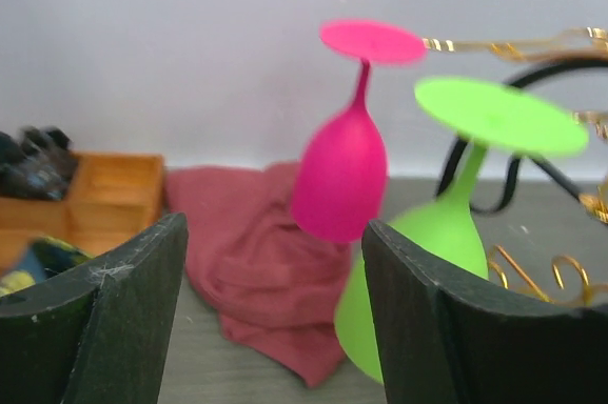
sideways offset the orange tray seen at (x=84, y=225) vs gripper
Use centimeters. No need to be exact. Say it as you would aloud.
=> twenty-one centimetres left
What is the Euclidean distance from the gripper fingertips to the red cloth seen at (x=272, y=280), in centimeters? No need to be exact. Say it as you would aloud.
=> twenty-four centimetres
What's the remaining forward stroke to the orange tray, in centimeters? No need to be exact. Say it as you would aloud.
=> sixteen centimetres
